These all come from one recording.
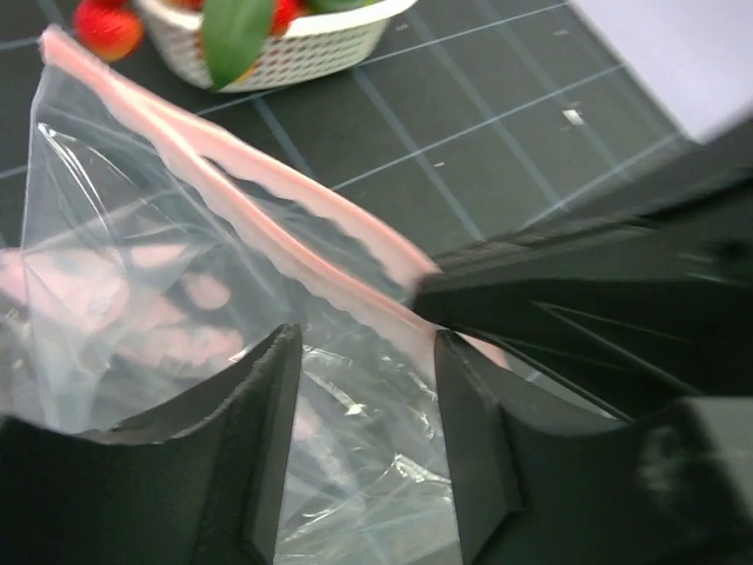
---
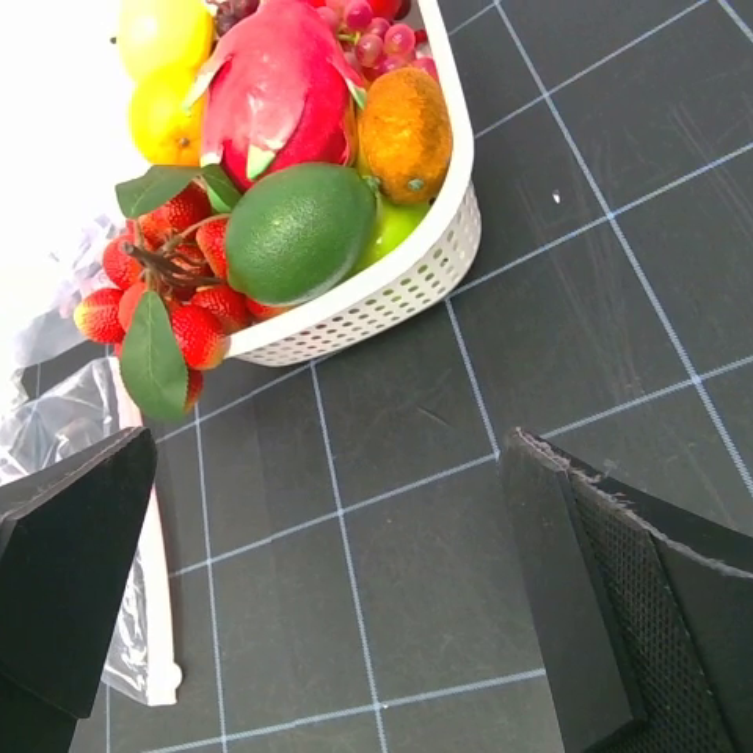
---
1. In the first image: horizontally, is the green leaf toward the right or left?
left
